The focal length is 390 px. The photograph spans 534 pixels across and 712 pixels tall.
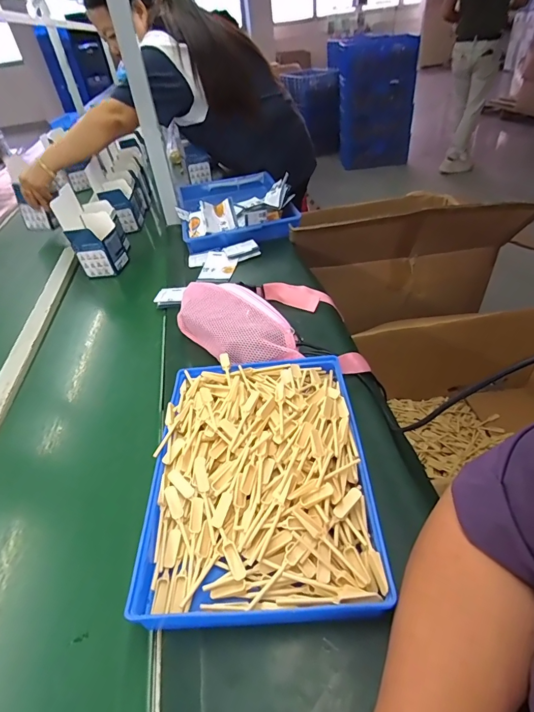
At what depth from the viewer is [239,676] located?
333mm

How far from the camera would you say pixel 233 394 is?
50.3 cm

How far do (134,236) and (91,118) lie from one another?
301 millimetres

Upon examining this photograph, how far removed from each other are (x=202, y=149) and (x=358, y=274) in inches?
28.22

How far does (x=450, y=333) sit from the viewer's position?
96.8 centimetres

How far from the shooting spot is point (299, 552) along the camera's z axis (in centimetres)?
37.8

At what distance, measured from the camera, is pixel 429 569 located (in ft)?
1.033

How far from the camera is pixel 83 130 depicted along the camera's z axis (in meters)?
1.010

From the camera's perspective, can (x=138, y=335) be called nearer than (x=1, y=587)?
No

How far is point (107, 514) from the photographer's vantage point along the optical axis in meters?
0.544

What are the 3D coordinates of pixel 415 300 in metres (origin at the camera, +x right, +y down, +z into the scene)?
(0.422, -0.157, 1.119)

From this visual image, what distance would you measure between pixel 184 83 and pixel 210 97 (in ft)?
0.386

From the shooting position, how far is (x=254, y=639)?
0.352m

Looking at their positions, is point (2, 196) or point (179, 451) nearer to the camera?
point (179, 451)

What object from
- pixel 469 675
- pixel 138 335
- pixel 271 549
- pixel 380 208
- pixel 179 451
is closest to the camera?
pixel 469 675

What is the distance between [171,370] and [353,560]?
0.421m

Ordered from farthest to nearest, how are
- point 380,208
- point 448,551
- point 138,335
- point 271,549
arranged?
point 380,208 > point 138,335 > point 271,549 > point 448,551

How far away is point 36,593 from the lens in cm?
42.7

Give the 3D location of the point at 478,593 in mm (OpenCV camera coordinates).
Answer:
(156, 176, 291)

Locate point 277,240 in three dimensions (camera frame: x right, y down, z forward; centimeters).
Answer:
(2.5, -27.8, 95.2)

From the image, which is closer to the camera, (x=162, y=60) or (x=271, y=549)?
(x=271, y=549)

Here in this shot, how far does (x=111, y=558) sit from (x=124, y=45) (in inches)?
39.01

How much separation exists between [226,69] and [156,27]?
202 millimetres
